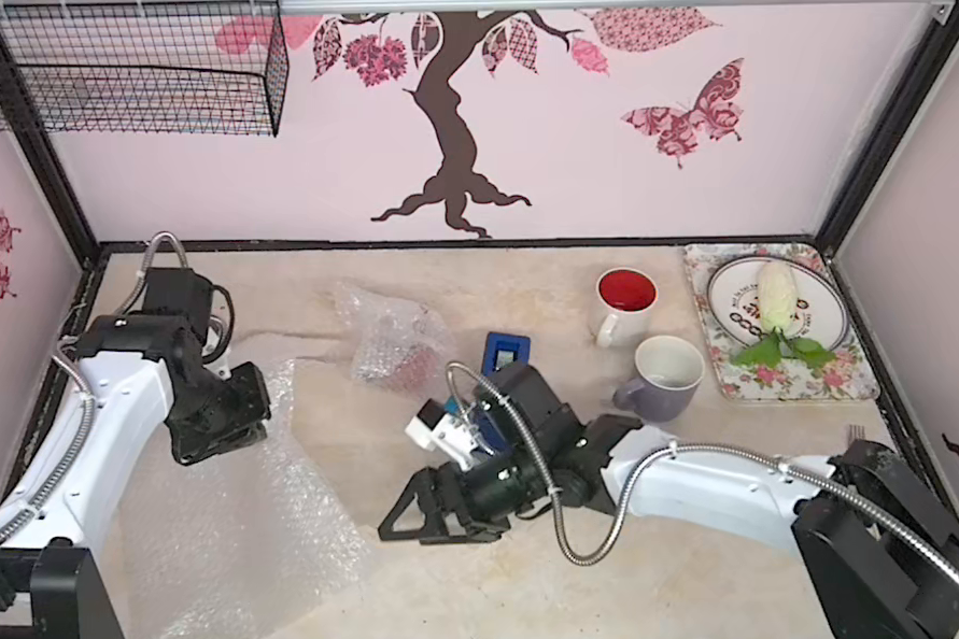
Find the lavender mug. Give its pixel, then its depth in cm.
(667, 372), 104.7 cm
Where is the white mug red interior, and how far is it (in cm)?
(624, 298), 107.5 cm
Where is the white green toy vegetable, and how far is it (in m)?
(777, 286), 1.127 m
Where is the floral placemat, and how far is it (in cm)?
(848, 373), 107.1 cm
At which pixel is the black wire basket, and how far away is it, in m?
(203, 51), 0.966 m
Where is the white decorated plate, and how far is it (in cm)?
(822, 312), 112.9 cm
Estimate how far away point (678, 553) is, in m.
0.916
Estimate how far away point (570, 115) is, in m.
1.114
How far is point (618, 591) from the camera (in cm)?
88.5
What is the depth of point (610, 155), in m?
1.169
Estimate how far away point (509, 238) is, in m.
1.250
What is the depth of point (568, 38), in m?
1.023
